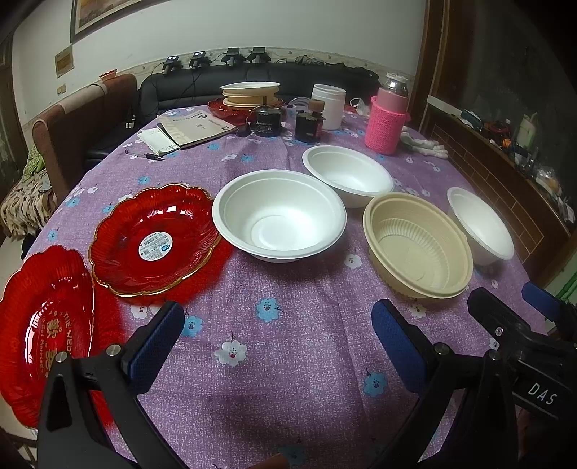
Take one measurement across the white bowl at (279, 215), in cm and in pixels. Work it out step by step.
Actual size ≈ 12.7 cm
Edges: (212, 215), (346, 215)
Size in pixels = 346 − 212 = 134 px
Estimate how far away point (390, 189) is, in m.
0.26
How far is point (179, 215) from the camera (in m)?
0.25
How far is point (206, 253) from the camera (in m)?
0.20
